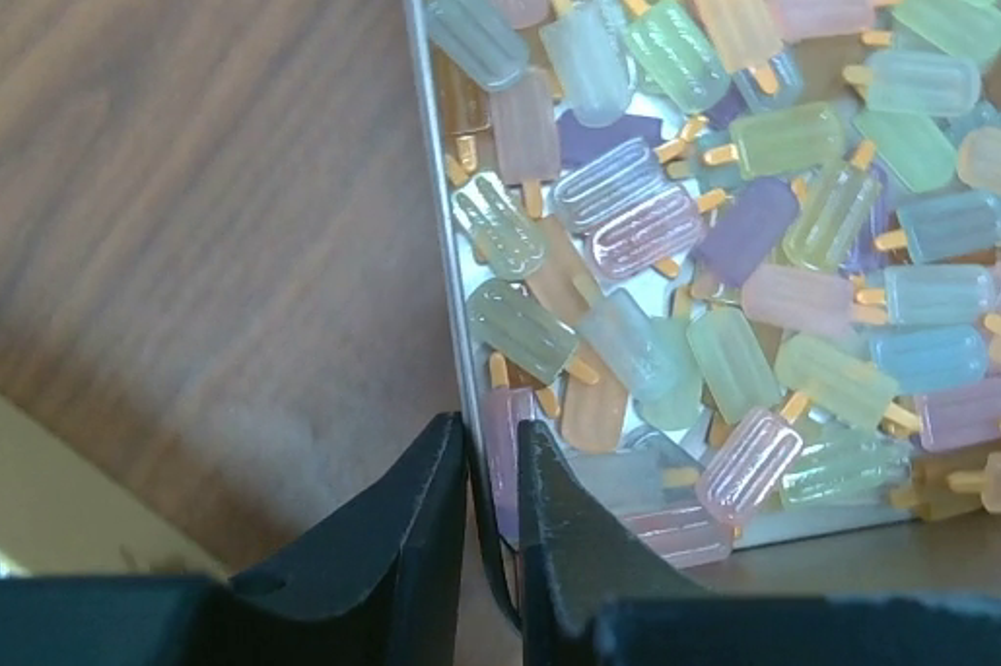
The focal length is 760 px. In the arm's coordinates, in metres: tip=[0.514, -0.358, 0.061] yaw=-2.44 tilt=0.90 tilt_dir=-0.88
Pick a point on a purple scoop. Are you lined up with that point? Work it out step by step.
Purple scoop: at (753, 224)
Going straight down, the gripper lands at: (496, 423)
Offset right in the picture ≈ 0.061 m
Offset up in the picture ≈ 0.046 m
Picture right, in the arm's axes = (cos(yaw), sin(yaw)) = (cos(-2.44), sin(-2.44)) = (-0.764, -0.645)
Picture up, in the arm's axes = (-sin(yaw), cos(yaw)) = (0.645, -0.764)
Move = offset right * picture right + offset up * picture up = 0.061 * (-0.764, -0.645) + 0.046 * (0.645, -0.764) = (-0.017, -0.074) m
New position = tip + move = (0.514, -0.358) + (-0.017, -0.074) = (0.497, -0.432) m
Distance to move = sqrt((-0.017)^2 + (-0.074)^2) = 0.076 m
Lined up (within 0.02 m)? 0.076 >= 0.02, so no
